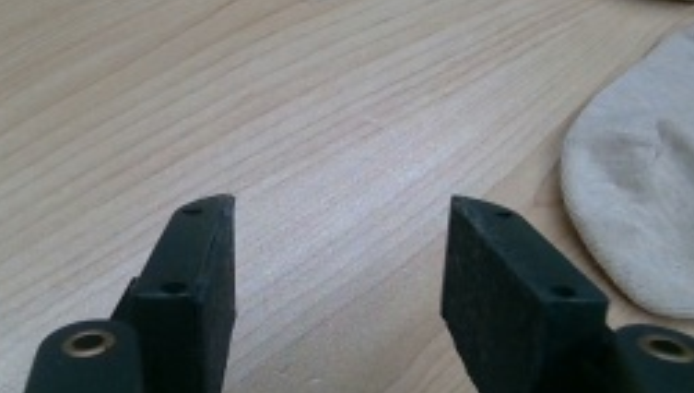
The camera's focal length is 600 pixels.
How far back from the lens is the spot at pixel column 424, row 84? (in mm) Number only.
206
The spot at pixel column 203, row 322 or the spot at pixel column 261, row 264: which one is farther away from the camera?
spot at pixel column 261, row 264
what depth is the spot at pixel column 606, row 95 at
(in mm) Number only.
210
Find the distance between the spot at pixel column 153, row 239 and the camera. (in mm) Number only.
160
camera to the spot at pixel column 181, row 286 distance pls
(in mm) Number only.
75
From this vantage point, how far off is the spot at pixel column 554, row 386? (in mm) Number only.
77
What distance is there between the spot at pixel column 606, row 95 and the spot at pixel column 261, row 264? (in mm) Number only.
131
